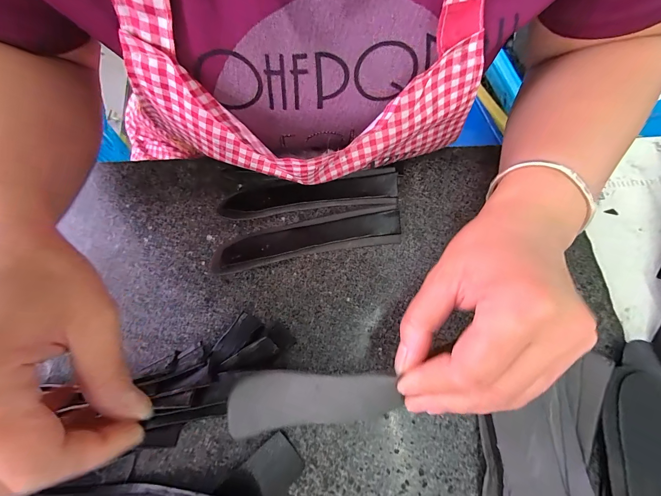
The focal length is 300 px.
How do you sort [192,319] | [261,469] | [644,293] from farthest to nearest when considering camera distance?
[644,293] → [192,319] → [261,469]

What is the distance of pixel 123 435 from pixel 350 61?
0.783 feet

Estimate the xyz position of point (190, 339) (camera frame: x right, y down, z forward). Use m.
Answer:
(-0.114, 0.075, 0.243)

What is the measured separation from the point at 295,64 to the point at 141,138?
0.269 meters

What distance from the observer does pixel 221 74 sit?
0.175 meters

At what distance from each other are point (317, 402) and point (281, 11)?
21.8 cm

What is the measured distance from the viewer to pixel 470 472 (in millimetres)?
214

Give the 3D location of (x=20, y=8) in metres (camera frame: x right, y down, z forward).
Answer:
(-0.184, -0.142, 0.177)

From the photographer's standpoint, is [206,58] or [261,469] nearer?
[206,58]

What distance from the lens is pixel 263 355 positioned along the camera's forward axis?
23.6 centimetres

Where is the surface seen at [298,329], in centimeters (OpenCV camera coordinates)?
(-2.6, 6.7, 24.4)

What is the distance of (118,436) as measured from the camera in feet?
0.482

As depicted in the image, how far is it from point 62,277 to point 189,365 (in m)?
0.112

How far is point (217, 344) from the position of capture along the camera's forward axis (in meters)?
0.235

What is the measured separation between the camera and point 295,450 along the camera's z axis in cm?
21.8

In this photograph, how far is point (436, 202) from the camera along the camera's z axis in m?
0.282

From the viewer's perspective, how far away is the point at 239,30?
15.9 cm

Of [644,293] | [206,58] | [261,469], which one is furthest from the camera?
[644,293]

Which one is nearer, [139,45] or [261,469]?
[139,45]

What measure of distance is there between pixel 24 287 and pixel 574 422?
329 millimetres

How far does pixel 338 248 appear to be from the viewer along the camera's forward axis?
0.267 metres

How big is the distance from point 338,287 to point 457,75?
0.174m

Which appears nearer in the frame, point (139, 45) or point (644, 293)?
point (139, 45)
